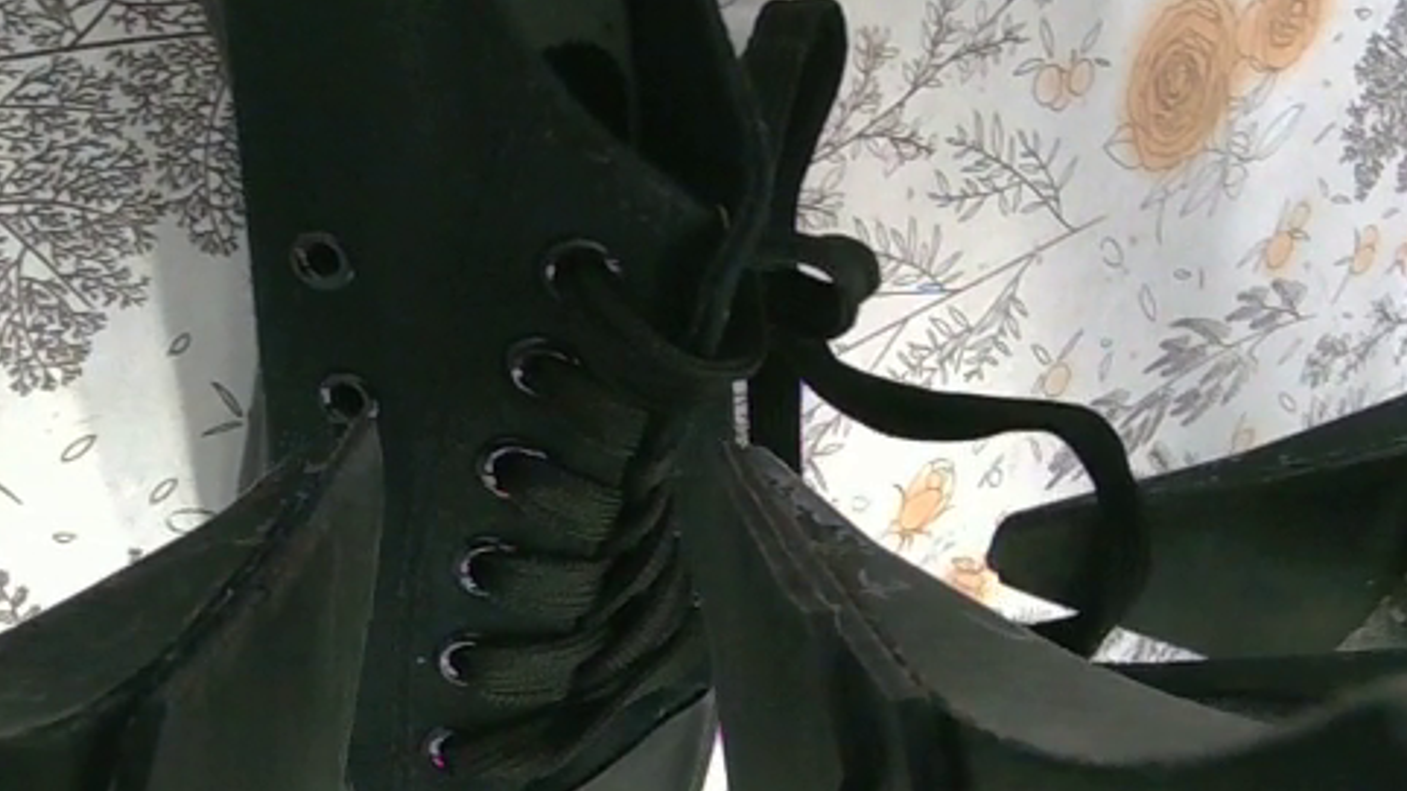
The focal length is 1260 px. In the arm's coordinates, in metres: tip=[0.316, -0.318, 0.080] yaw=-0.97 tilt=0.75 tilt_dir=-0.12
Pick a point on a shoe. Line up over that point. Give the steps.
Shoe: at (541, 269)
Spot straight below the gripper: (478, 424)
Gap right in the picture ≈ 0.004 m
Gap up in the picture ≈ 0.022 m
Picture right, in the arm's axes = (cos(yaw), sin(yaw)) = (cos(-0.97), sin(-0.97)) = (0.565, -0.825)
Picture up, in the arm's axes = (-sin(yaw), cos(yaw)) = (0.825, 0.565)
Move = gap right × picture right + gap up × picture up = 0.004 × (0.565, -0.825) + 0.022 × (0.825, 0.565) = (0.020, 0.009) m
Goal = tip + move = (0.316, -0.318) + (0.020, 0.009) = (0.336, -0.309) m
Length of the move = √(0.020² + 0.009²) = 0.022 m
Lined up to begin with (within 0.02 m)? 0.022 ≥ 0.02, so no
